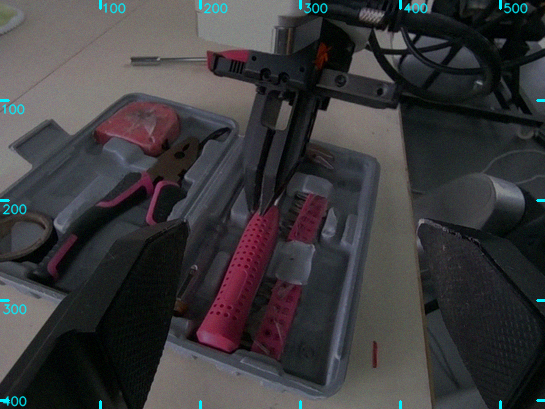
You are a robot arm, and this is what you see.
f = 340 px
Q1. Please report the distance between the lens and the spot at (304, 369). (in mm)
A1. 176

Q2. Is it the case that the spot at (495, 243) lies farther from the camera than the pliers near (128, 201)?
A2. No.

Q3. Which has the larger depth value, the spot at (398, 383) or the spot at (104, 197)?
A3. spot at (104, 197)

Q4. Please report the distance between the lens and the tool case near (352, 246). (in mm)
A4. 217

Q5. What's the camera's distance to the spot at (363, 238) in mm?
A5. 218

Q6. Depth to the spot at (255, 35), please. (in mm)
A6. 114

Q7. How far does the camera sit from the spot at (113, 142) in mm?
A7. 263

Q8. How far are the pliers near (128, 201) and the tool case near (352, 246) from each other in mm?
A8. 153

